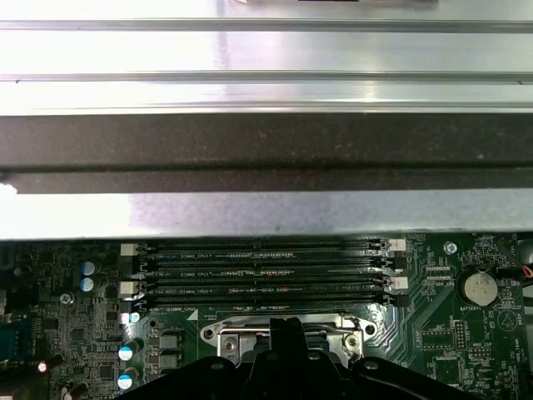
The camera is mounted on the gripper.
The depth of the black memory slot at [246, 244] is 19 cm.
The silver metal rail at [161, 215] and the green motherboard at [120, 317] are 17 cm apart.
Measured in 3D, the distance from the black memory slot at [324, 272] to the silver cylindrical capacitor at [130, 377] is 12 cm.
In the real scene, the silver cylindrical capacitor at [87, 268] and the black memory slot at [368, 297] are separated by 16 cm, point to point.
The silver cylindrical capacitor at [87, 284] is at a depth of 18 cm.
